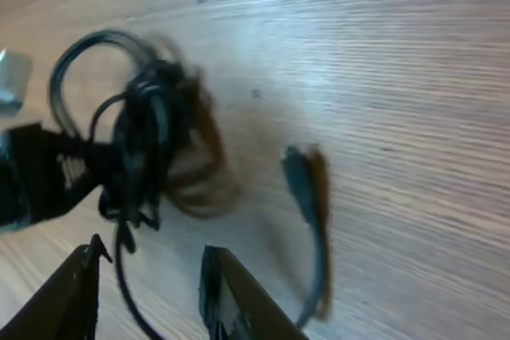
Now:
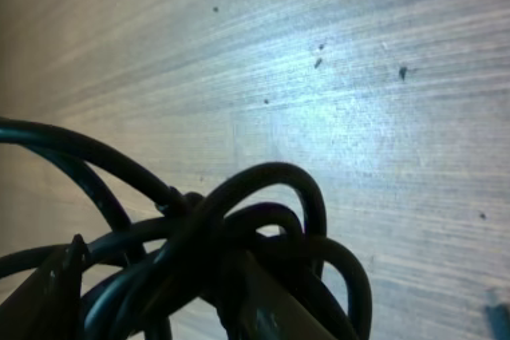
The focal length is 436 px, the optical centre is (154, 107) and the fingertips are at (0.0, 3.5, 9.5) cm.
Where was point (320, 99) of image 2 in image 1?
[154, 18]
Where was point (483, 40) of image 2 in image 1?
out of view
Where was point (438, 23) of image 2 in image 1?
out of view
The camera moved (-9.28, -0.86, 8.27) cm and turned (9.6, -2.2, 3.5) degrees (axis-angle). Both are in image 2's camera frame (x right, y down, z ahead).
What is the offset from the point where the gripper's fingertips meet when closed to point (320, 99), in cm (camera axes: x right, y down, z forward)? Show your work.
In image 1: (154, 18)
Lens distortion: small
Corrected for the turn = (154, 18) rotated by (-9.6, 2.2, -3.5) degrees = (167, 92)
Shift in x = 167 - 320 = -153 px
Pixels from centre = 167 - 154 = 13 px
Depth = (focal length * move right - pixels from centre * move ahead) / shift = (436 * (-9.28) - 13 * 8.27) / (-153) = (-4046.08 - 107.51) / (-153) = -4153.59 / (-153) = 27.1 cm
Right of the camera = (x - centre x) * depth / focal length = (320 - 154) * 27.1 / 436 = 10.3 cm
Down from the camera = (y - centre y) * depth / focal length = (99 - 107) * 27.1 / 436 = -0.5 cm
Offset = (right, down, depth) - fingertips = (10.3, -0.5, 27.1) - (0.0, 3.5, 9.5) = (10.3, -4.0, 17.6) cm
Between the fingers? no
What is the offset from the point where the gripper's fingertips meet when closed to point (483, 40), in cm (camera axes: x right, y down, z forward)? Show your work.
In image 1: out of view, so can't triangulate
Estimated depth ~ 20.7 cm
Right of the camera ~ 15.9 cm
Down from the camera ~ -3.2 cm
Offset = (right, down, depth) - fingertips = (15.9, -3.2, 20.7) - (0.0, 3.5, 9.5) = (15.9, -6.7, 11.2) cm
Between the fingers? no
